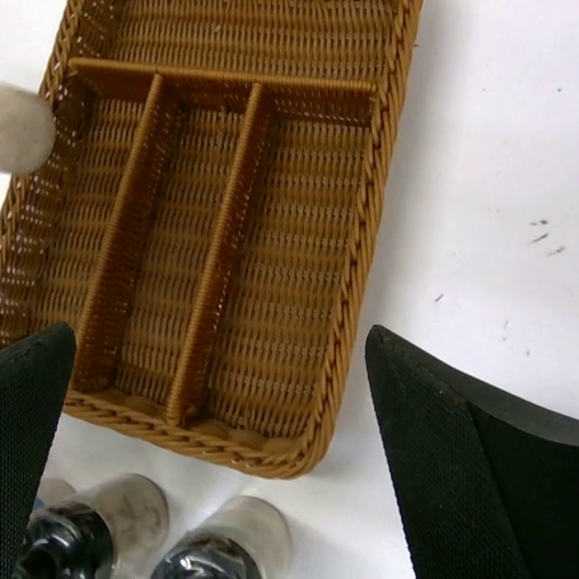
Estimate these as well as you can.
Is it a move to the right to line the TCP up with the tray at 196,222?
no

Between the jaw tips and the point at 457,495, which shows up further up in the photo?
the jaw tips

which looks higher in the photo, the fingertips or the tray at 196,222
the tray at 196,222

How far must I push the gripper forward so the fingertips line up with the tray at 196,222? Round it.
22cm

